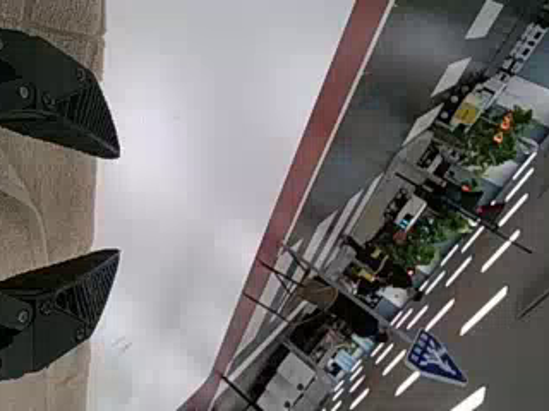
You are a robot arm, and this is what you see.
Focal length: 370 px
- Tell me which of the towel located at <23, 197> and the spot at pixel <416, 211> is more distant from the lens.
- the spot at pixel <416, 211>
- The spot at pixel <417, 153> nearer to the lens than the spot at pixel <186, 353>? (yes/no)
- no
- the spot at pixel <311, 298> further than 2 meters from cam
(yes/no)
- yes
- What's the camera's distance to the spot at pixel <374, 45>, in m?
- 2.92 meters
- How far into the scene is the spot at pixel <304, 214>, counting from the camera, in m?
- 4.09 meters
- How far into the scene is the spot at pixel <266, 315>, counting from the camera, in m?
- 5.43 meters
